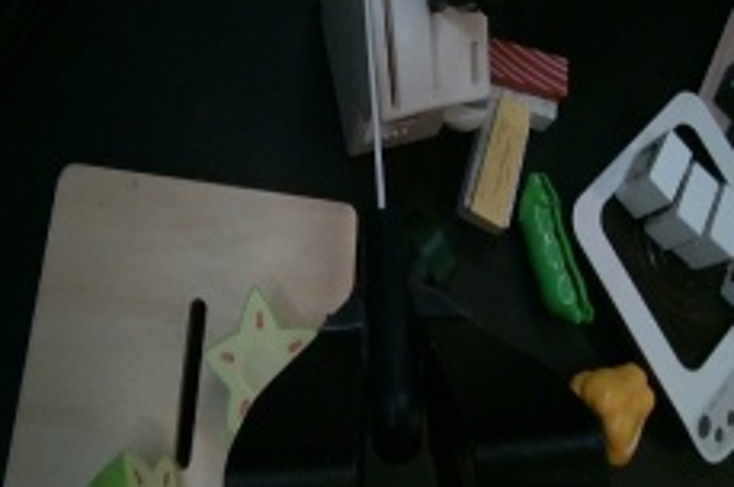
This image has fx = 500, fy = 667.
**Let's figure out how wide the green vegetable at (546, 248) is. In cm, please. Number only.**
3.3

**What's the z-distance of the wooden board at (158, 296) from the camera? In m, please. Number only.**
0.229

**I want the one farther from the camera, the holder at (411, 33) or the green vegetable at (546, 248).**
green vegetable

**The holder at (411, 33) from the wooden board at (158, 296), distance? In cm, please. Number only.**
15.9

